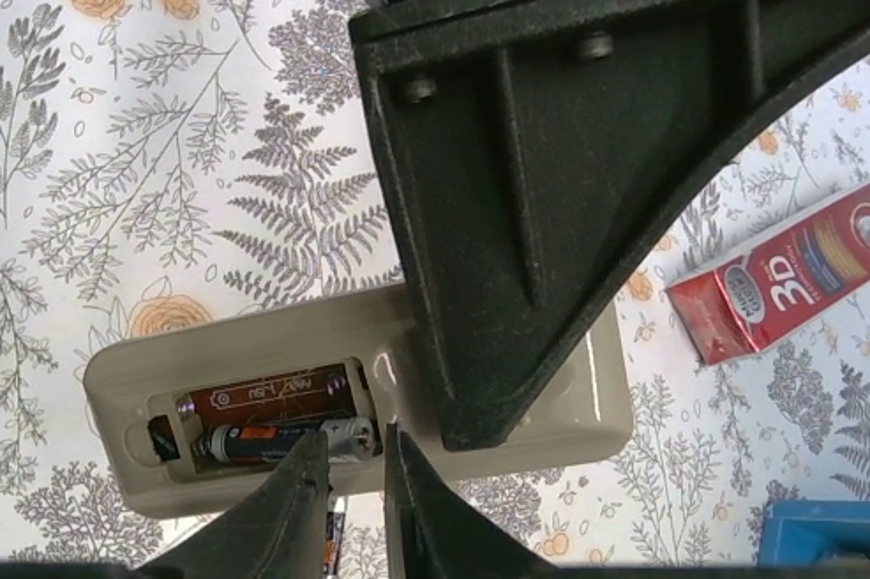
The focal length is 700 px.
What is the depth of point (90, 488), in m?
0.297
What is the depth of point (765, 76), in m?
0.110
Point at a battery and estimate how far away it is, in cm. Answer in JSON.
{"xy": [352, 438], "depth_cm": 15.8}
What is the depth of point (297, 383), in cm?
16.4
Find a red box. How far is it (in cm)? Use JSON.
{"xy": [743, 300], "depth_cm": 40.0}
